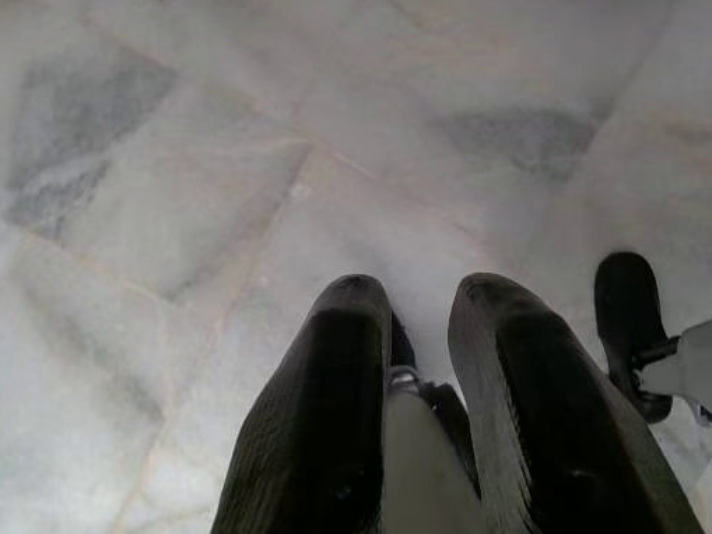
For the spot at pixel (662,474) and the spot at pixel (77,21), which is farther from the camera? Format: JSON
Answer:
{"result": "spot at pixel (77,21)"}
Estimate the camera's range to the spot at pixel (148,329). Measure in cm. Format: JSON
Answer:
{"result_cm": 68.6}
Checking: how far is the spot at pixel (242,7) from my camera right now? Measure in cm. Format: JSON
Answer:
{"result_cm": 68.0}
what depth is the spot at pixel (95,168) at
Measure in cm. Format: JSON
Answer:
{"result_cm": 69.1}
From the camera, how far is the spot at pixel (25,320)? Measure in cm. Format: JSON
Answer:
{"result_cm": 69.4}
